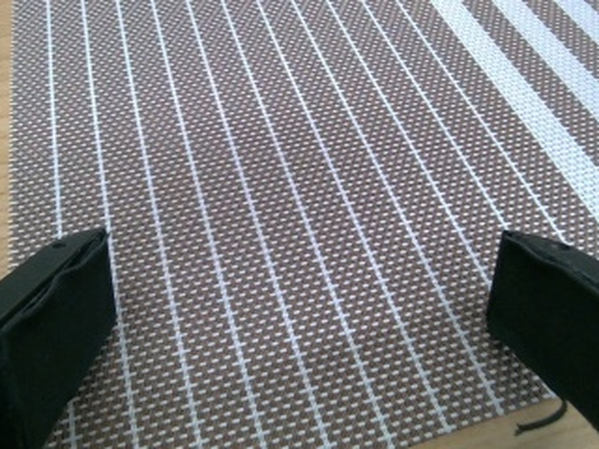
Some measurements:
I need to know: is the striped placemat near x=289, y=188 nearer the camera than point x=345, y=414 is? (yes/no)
no

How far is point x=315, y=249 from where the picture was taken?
107 millimeters

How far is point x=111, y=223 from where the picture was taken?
106 millimeters

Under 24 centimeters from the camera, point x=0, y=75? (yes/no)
yes

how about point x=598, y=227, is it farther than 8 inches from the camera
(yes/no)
no

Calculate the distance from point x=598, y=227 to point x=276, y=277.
88 millimeters

